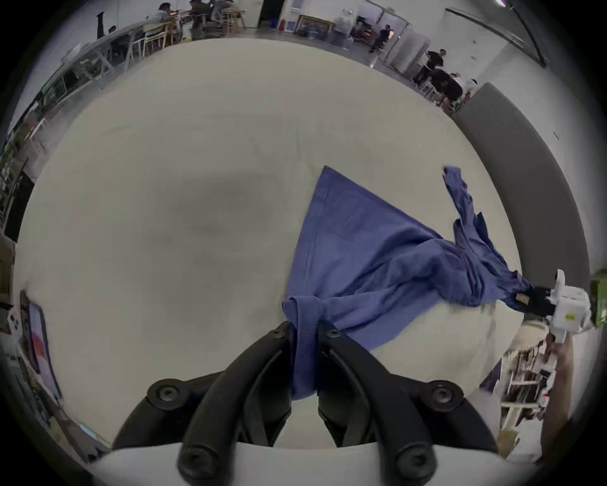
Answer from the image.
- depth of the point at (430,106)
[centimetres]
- 66.4 centimetres, roughly.
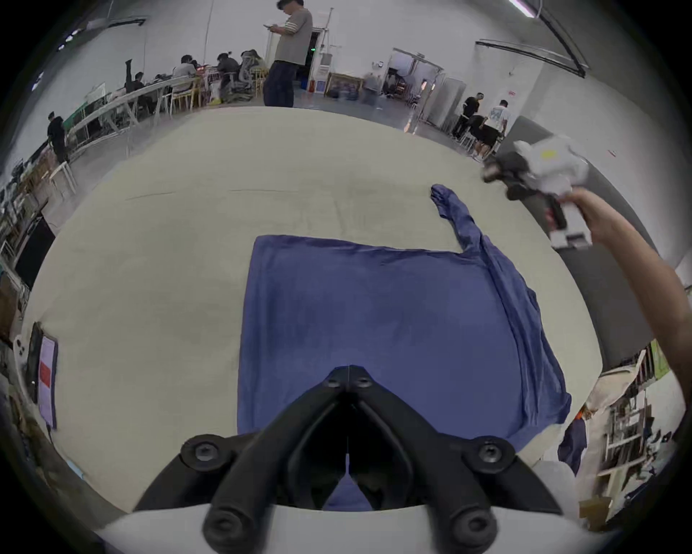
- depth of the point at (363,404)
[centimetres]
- 9.8 centimetres, roughly.
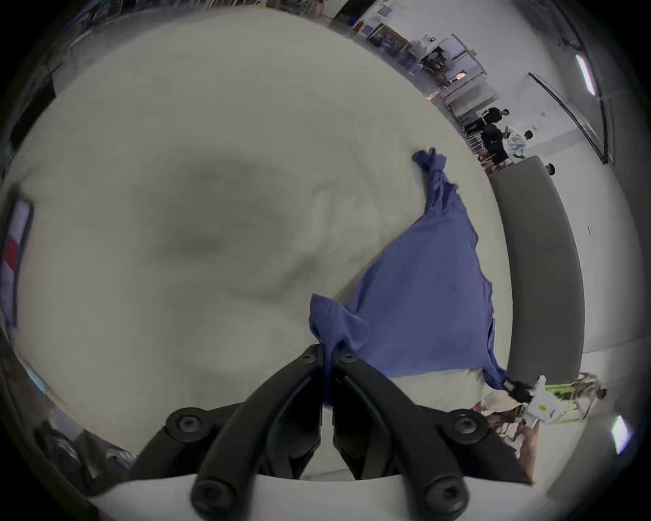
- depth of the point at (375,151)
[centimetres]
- 30.3 centimetres, roughly.
